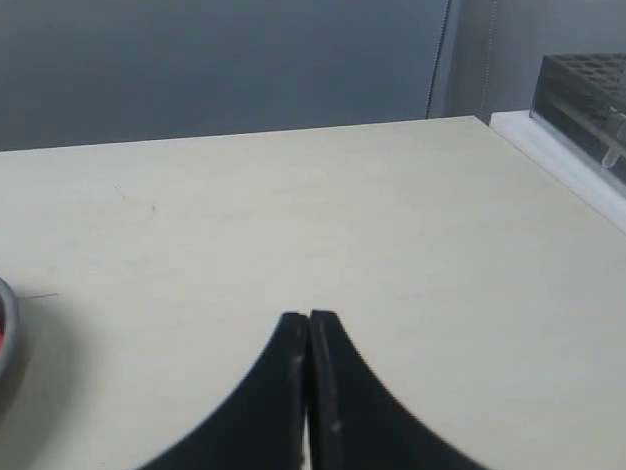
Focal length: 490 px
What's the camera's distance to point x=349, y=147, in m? 0.633 m
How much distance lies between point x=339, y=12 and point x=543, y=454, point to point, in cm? 76.0 cm
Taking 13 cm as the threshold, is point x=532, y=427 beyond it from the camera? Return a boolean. True
